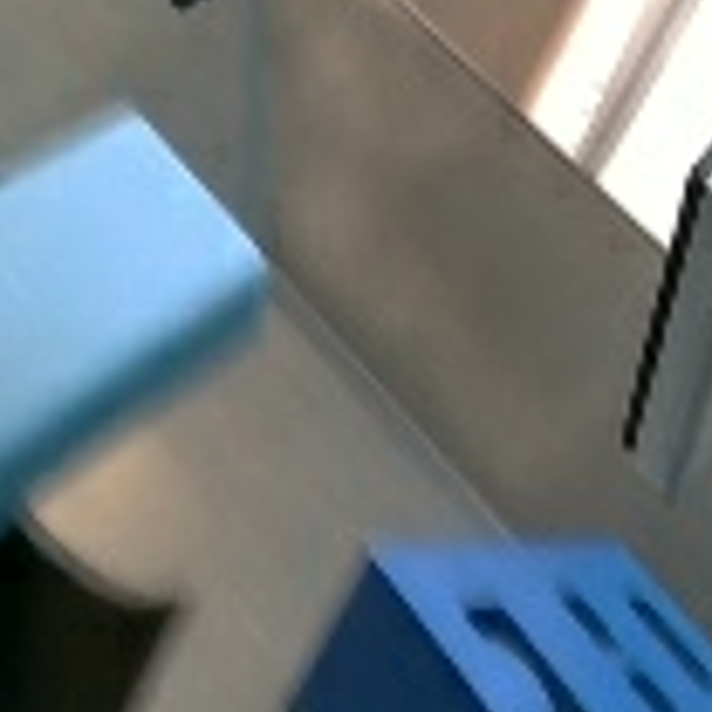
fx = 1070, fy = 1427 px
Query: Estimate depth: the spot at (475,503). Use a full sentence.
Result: In this image, the depth of the spot at (475,503) is roughly 23.5 inches.
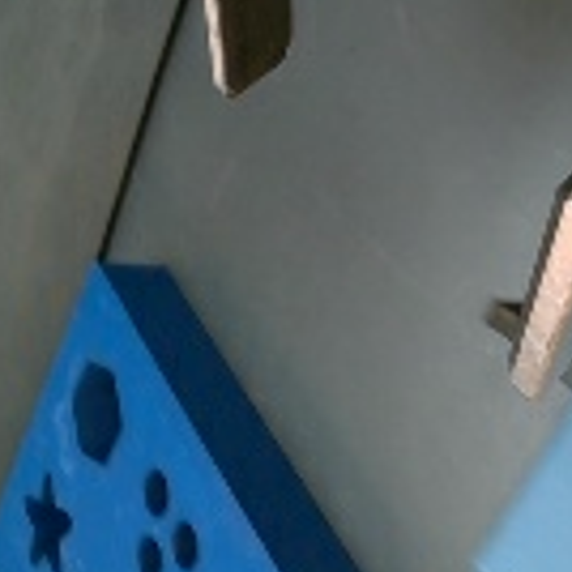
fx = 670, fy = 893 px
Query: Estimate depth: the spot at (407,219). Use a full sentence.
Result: In this image, the depth of the spot at (407,219) is roughly 12.3 inches.
